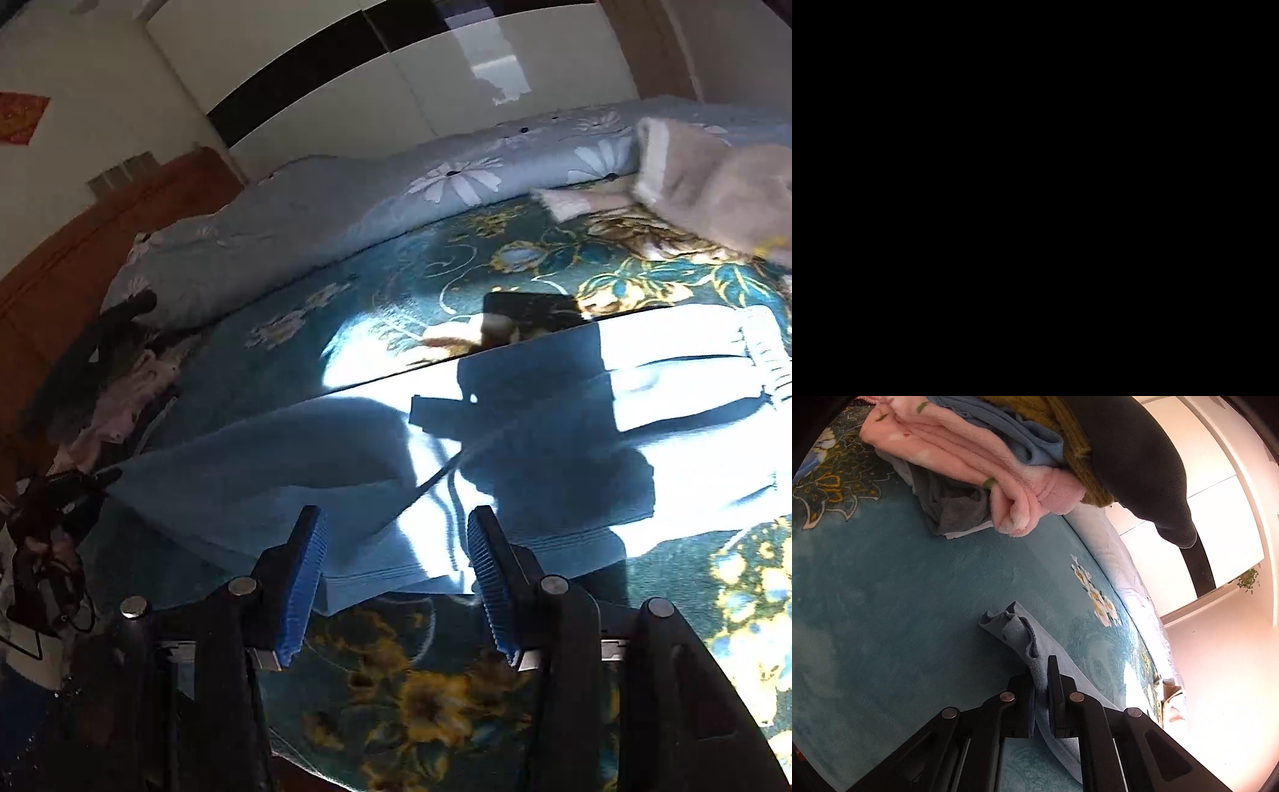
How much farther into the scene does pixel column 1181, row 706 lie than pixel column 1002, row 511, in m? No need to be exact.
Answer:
Depth difference is 0.44 meters.
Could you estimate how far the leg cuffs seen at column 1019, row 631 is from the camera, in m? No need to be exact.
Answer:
That's 0.12 meters.
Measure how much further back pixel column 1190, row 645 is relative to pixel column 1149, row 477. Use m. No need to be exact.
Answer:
2.17 meters farther.
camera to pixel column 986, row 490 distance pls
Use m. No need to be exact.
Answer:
Roughly 0.13 meters from the viewpoint.
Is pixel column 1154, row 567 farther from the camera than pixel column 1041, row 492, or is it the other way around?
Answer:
Looks like pixel column 1154, row 567.
